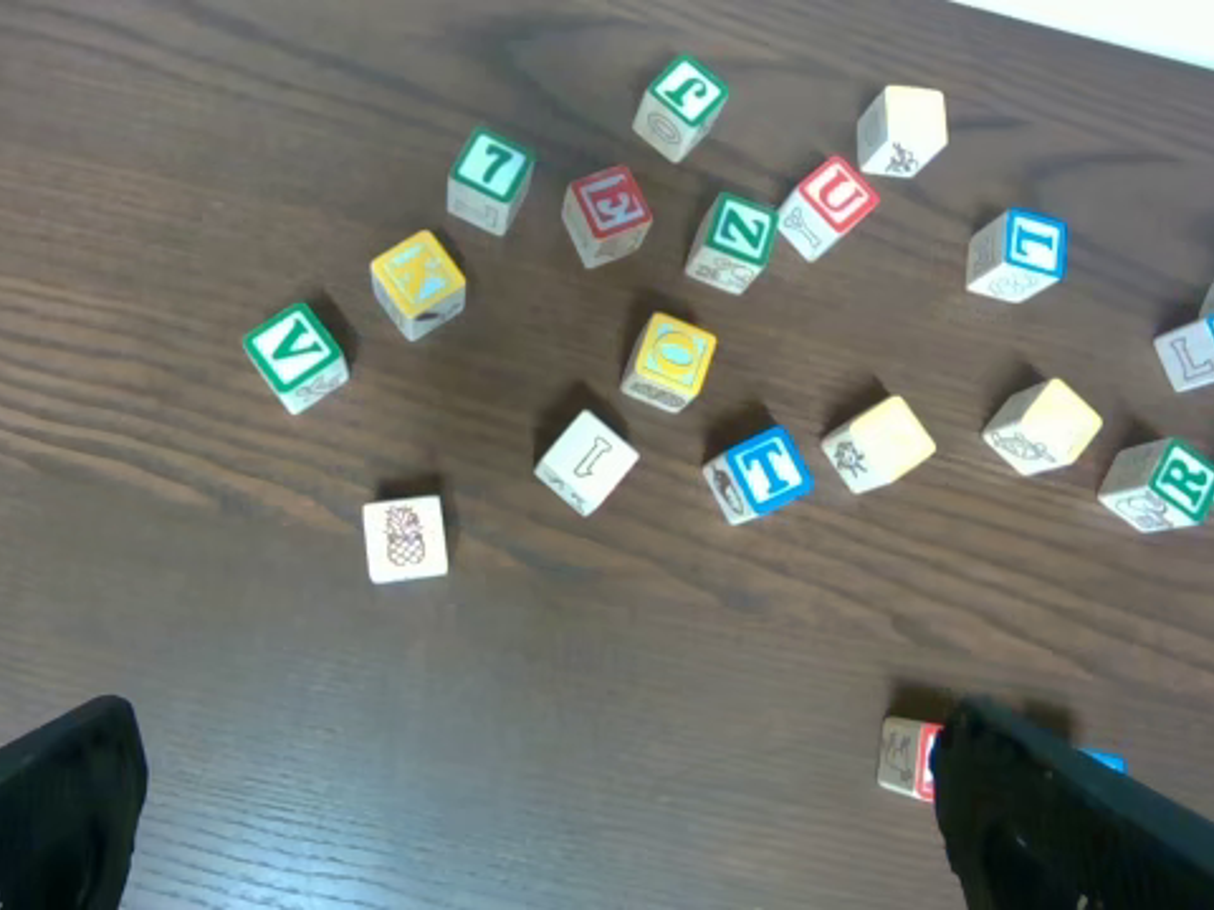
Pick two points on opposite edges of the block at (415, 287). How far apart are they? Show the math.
True span ≈ 3.5 cm
Edges: (384, 310), (452, 261)
Span in pixels = √((452 - 384)² + (310 - 261)²) = 84 px
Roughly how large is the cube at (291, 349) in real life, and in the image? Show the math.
True span ≈ 3.7 cm
Edges: (272, 320), (323, 396)
Span in pixels = √((323 - 272)² + (396 - 320)²) = 92 px
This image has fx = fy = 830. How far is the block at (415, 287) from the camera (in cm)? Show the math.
Depth = focal length × true span / span in pixels = 830 × 3.5 / 84 = 34.6 cm
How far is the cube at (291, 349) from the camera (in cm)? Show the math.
Depth = focal length × true span / span in pixels = 830 × 3.7 / 92 = 33.4 cm
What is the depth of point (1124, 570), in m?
0.39
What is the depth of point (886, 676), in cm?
36.4
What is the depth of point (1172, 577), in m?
0.39
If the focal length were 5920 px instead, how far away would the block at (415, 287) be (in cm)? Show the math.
Depth = focal length × true span / span in pixels = 5920 × 3.5 / 84 = 246.7 cm
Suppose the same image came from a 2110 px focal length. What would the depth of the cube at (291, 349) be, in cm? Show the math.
Depth = focal length × true span / span in pixels = 2110 × 3.7 / 92 = 84.9 cm
